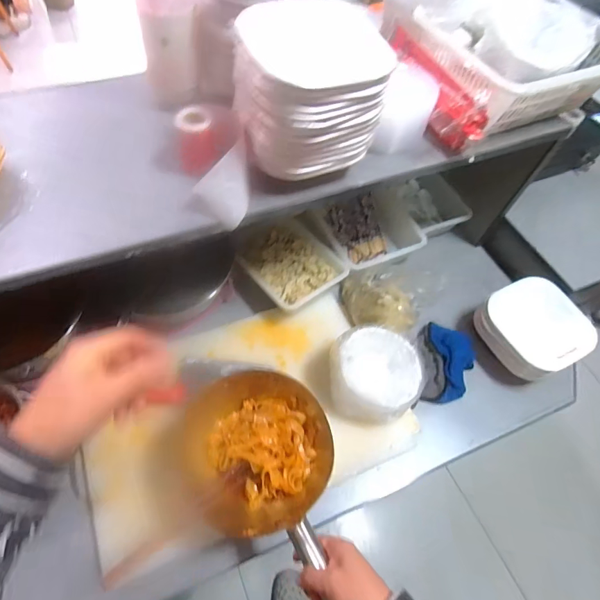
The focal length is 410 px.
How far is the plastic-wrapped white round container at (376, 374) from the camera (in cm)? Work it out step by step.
Endpoints: (375, 325), (375, 423)
Actual size ≈ 18.3 cm
Size in pixels = 423 - 325 = 98 px
Distance from the camera = focal length × actual size / size in pixels = 410 × 18.3 / 98 = 76.6 cm
